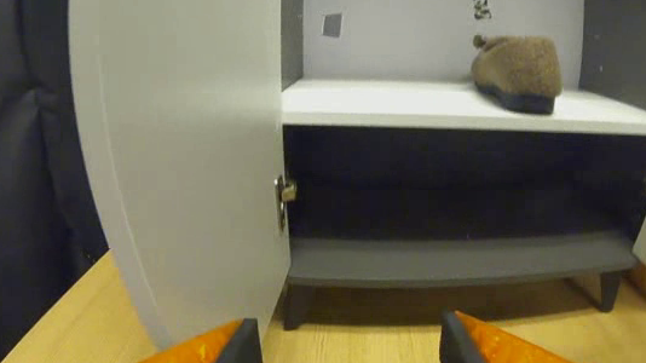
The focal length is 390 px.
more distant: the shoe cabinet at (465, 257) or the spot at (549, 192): spot at (549, 192)
